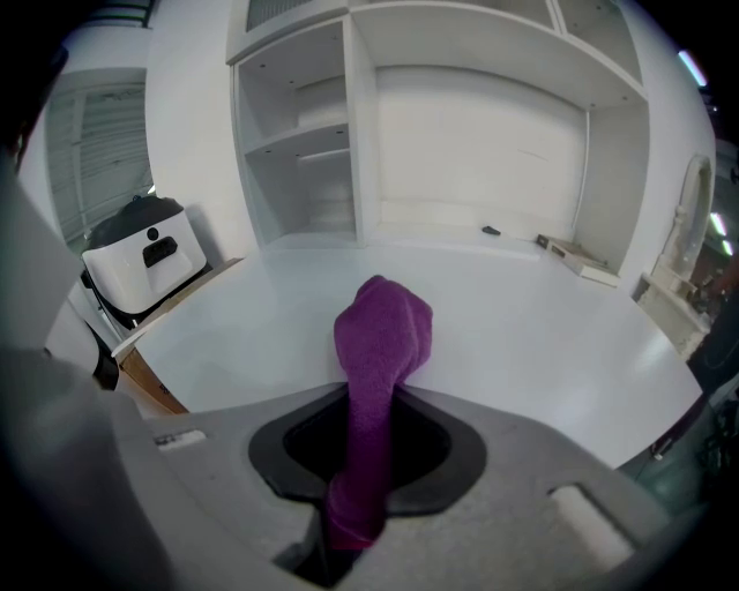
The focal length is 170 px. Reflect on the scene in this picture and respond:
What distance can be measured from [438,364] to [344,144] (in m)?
0.540

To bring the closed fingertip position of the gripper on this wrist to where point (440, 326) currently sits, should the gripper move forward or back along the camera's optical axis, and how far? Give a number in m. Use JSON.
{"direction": "forward", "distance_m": 0.070}

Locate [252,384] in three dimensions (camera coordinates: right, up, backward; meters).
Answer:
(-0.102, -0.075, -0.124)

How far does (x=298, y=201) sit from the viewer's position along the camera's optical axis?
504 mm

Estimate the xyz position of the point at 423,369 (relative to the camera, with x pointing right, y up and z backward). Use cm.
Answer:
(4.3, -6.1, -13.7)

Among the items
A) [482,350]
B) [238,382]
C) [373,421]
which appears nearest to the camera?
[373,421]

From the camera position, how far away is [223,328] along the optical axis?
179 millimetres

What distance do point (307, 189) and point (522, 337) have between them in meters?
0.668

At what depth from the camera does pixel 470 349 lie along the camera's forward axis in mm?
149

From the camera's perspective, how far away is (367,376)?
94 millimetres

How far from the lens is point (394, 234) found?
404 mm

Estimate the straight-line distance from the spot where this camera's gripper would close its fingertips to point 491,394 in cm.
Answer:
10.4

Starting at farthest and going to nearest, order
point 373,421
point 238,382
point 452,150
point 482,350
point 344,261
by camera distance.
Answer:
point 452,150 → point 344,261 → point 482,350 → point 238,382 → point 373,421

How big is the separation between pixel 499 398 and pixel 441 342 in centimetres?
7.1

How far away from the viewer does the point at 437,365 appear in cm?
13.9

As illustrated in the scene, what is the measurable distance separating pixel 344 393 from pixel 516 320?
210 mm

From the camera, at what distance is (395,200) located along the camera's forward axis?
496 mm

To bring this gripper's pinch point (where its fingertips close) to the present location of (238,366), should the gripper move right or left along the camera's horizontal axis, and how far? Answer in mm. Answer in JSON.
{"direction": "left", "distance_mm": 121}

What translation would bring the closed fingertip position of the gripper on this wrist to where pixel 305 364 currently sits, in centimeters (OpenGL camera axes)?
(-5.2, -0.6, -3.8)

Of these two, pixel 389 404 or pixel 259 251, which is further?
pixel 259 251

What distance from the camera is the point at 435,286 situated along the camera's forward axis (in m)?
0.237

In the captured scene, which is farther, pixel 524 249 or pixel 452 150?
pixel 452 150

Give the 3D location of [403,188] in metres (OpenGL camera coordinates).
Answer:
(0.097, 0.332, -0.478)

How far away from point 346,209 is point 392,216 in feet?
0.491

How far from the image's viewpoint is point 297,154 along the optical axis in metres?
0.397

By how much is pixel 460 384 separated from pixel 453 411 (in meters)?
0.068

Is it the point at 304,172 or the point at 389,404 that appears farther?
the point at 304,172
